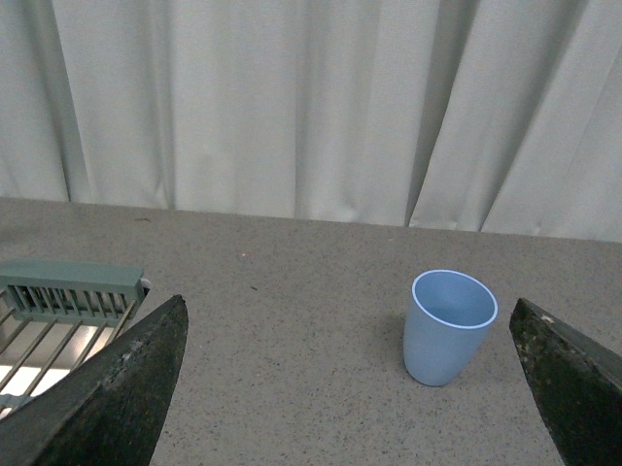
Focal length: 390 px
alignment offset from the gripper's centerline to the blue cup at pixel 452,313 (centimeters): right by 14.4, down by 20.7
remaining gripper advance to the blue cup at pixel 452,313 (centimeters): 24.2
